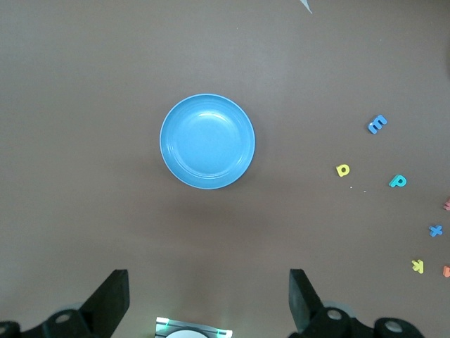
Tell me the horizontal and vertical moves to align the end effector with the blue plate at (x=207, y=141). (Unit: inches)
Jog 1.2 inches left and 3.6 inches up.
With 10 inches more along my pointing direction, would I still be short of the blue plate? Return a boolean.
true
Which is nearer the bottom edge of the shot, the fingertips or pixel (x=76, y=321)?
Pixel (x=76, y=321) is nearer the bottom of the shot than the fingertips.
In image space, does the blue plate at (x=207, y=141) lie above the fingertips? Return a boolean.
True.
